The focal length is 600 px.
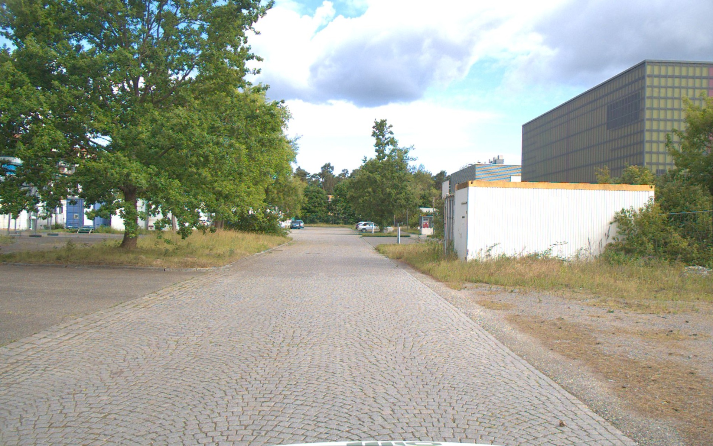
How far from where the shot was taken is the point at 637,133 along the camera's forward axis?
114 ft

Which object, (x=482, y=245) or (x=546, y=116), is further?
(x=546, y=116)

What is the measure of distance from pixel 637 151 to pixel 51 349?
112 ft

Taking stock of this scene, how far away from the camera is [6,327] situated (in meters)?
8.20

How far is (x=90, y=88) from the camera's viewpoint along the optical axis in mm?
17587

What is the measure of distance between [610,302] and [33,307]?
35.2 ft

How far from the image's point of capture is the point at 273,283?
15149 mm

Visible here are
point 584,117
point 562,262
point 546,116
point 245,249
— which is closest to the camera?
point 562,262

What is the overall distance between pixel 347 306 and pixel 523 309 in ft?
10.6

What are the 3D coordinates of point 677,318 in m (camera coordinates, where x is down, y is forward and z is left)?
(1.57, 10.01, -5.27)

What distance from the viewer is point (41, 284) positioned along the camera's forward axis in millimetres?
13664

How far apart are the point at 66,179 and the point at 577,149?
115ft

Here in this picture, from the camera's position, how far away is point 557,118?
1863 inches

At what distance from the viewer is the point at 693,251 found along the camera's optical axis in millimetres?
18265

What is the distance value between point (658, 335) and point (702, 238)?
11.9 metres

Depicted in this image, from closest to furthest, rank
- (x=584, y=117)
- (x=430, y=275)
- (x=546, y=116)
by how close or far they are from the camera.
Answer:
(x=430, y=275) < (x=584, y=117) < (x=546, y=116)

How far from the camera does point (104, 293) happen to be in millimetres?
12341

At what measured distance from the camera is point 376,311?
1033cm

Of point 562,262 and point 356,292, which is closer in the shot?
point 356,292

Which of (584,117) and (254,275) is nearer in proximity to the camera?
(254,275)

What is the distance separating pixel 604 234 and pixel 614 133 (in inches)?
816

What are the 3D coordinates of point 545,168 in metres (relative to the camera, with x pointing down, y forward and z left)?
(-4.05, 49.98, -15.24)

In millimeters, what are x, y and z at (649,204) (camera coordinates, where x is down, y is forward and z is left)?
(-469, 19223, -9204)
